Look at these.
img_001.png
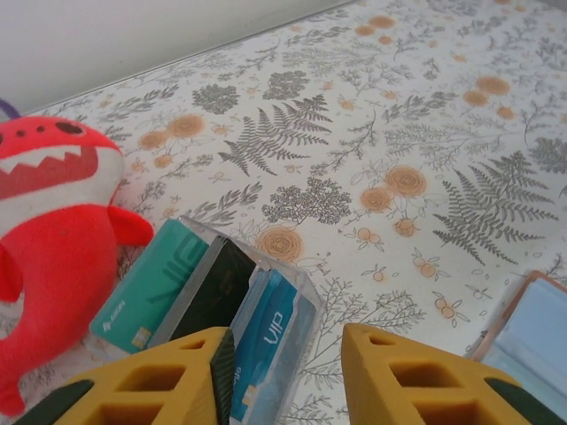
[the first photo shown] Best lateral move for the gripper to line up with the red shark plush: left.
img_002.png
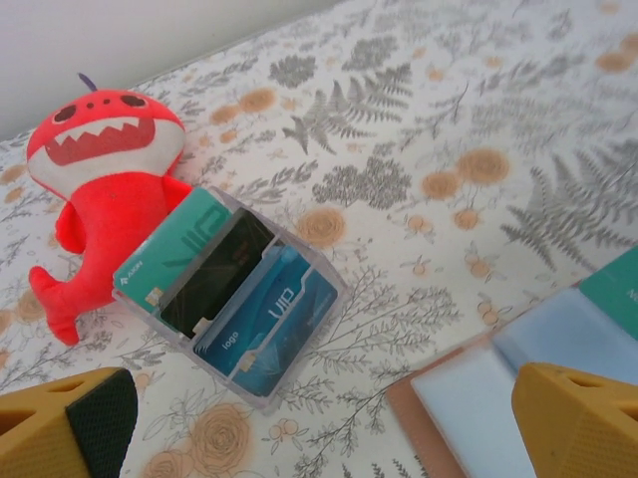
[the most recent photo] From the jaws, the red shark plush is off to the left as seen in the photo.
